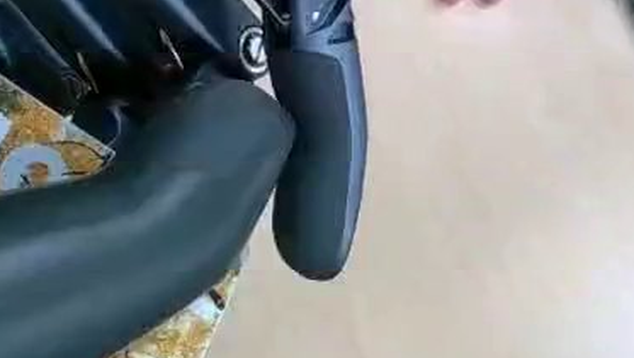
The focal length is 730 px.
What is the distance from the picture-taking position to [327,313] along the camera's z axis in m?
0.268

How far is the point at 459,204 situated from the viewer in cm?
31.7

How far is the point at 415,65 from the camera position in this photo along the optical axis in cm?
33.1

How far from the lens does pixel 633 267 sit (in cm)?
36.3

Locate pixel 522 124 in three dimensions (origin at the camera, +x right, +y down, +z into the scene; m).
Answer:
(0.099, -0.027, 0.354)

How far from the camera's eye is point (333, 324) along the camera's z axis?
0.268 m

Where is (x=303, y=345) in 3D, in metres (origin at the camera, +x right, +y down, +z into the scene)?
(-0.005, 0.057, 0.259)

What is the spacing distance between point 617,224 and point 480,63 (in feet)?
0.346

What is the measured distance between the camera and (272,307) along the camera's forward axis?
0.257 meters

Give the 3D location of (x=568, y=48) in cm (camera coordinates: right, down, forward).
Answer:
(13.5, -7.1, 39.1)

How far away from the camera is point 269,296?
258mm

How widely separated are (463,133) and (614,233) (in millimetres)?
97

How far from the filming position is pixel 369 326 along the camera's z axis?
10.83 inches

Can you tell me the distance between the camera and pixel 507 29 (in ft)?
1.215
